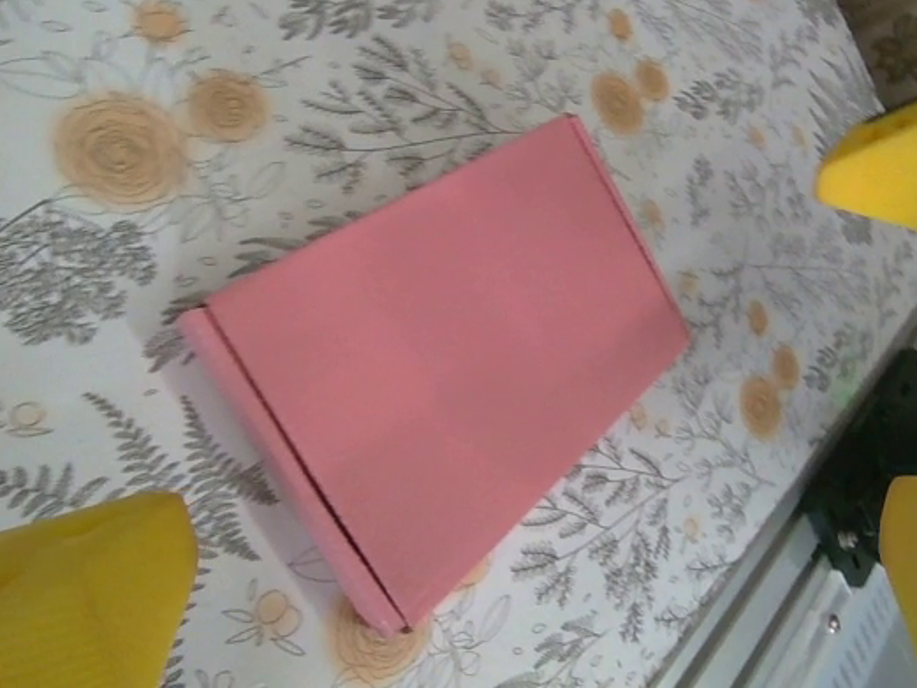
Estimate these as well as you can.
the paper box width (inches): 5
the paper box camera distance (inches): 10
